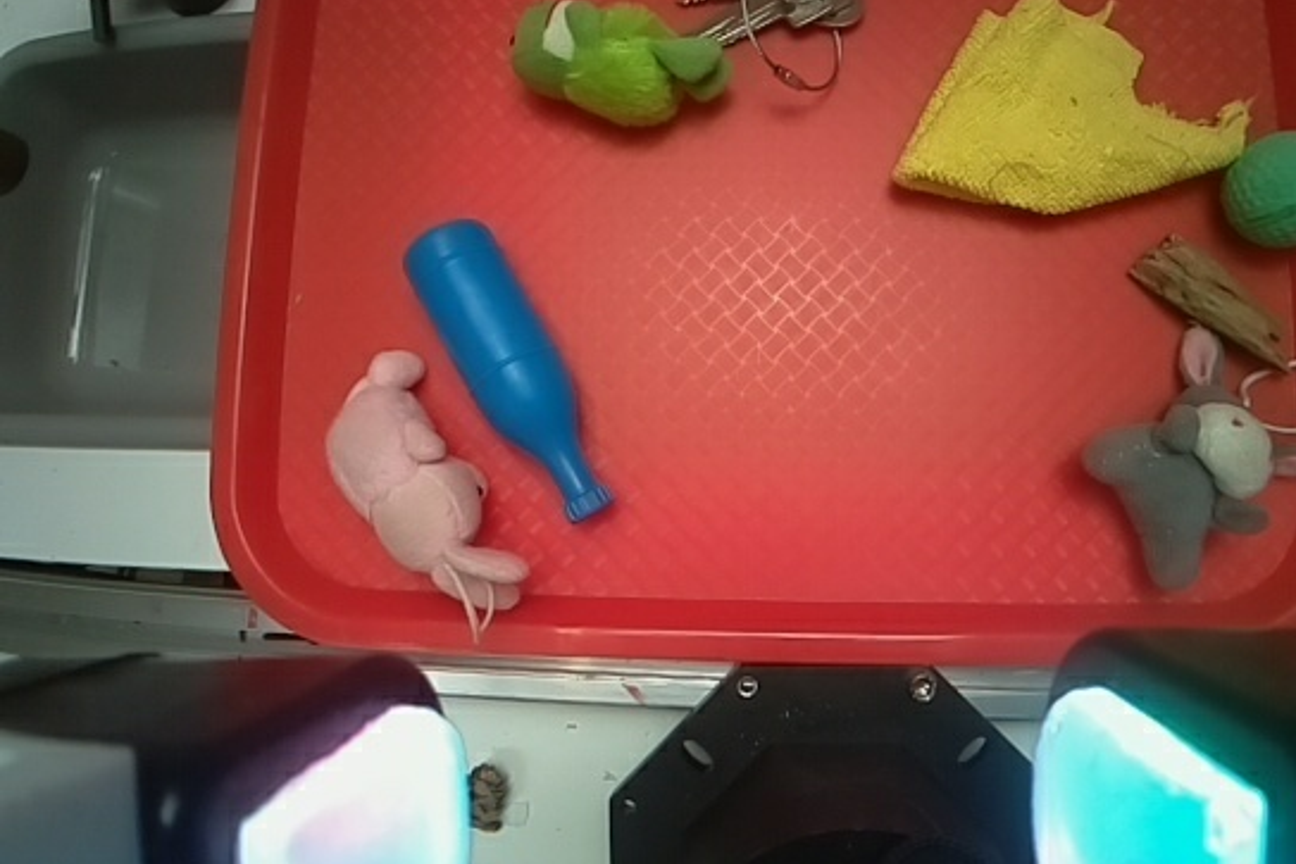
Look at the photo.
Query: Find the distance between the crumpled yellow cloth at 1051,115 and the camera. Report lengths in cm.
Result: Estimated at 27.5 centimeters.
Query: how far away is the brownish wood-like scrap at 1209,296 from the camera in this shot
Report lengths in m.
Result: 0.276 meters, roughly.
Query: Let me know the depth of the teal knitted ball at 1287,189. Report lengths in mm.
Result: 255 millimeters from the camera.
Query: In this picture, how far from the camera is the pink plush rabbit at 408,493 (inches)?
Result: I'd say 10.4 inches.
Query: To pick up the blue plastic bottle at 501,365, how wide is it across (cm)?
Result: About 3.3 centimeters across.
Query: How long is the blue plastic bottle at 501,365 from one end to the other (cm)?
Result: I'd guess 11.2 centimeters.
